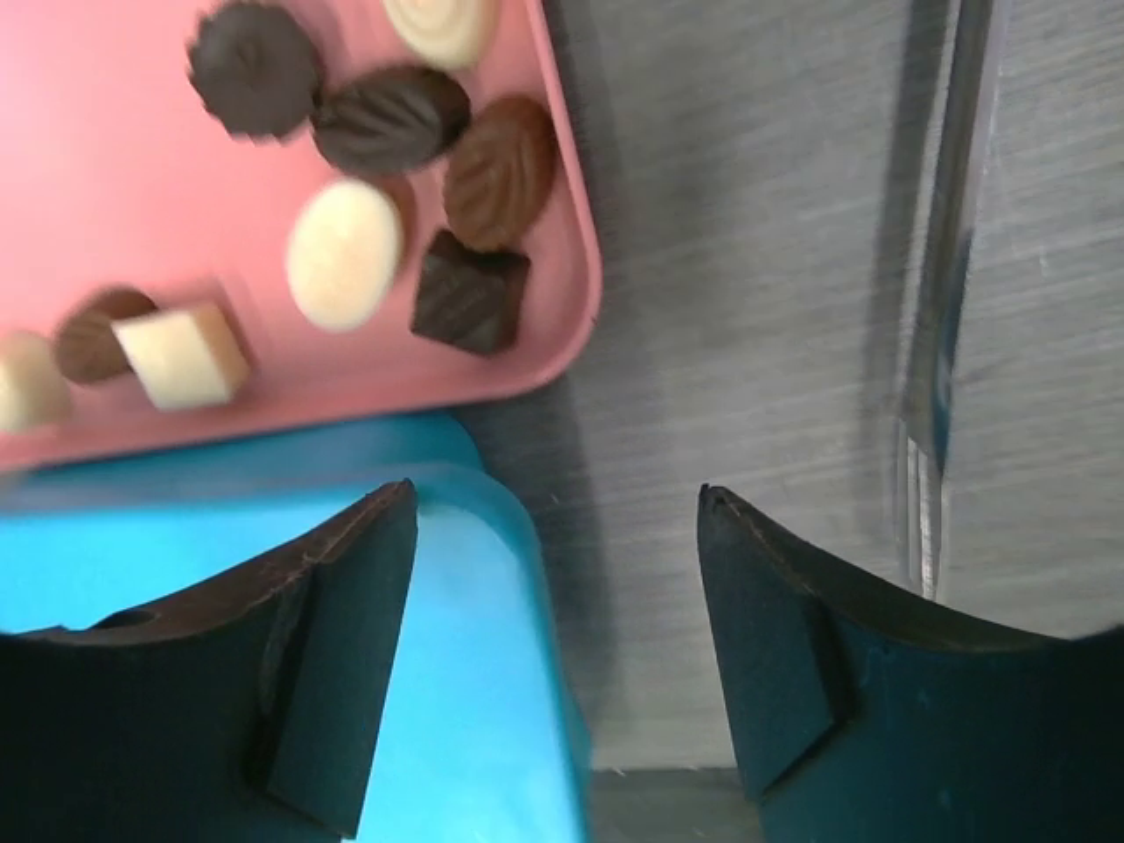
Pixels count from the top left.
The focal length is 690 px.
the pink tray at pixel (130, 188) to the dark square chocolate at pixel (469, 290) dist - 10 cm.
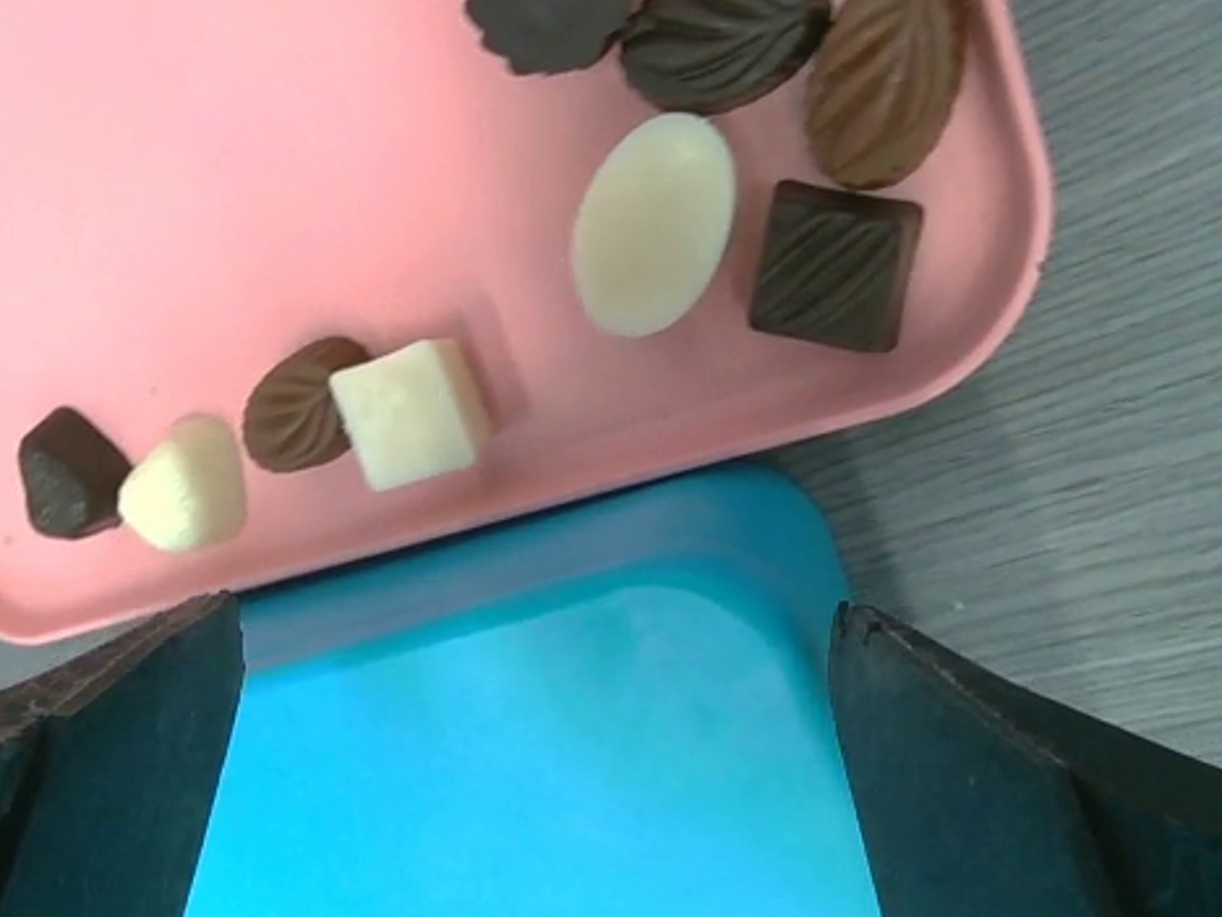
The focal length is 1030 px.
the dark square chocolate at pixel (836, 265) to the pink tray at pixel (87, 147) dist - 18 cm.
